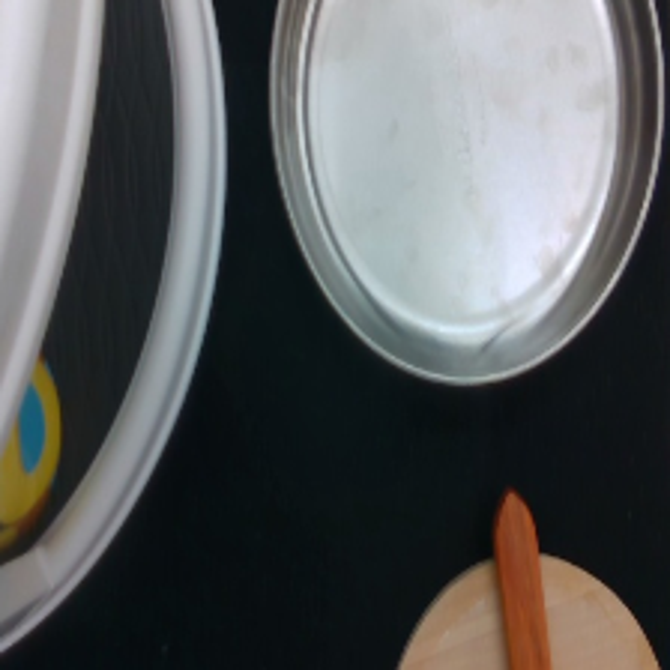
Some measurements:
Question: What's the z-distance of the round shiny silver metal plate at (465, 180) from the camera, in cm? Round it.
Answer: 32

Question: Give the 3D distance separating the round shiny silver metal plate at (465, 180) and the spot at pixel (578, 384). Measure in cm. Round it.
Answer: 8

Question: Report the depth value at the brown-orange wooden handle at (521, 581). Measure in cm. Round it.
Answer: 31

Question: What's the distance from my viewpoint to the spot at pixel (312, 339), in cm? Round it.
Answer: 32

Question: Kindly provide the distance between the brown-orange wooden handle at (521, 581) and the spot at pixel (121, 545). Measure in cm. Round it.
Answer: 17

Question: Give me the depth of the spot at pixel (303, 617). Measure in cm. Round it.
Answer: 32

